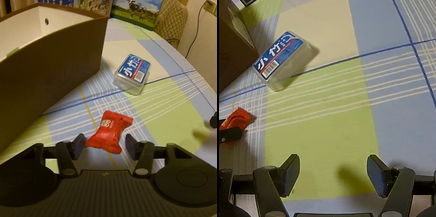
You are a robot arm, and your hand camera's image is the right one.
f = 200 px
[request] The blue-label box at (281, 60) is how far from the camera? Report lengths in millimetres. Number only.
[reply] 269
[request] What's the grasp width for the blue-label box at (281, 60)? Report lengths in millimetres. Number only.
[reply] 85
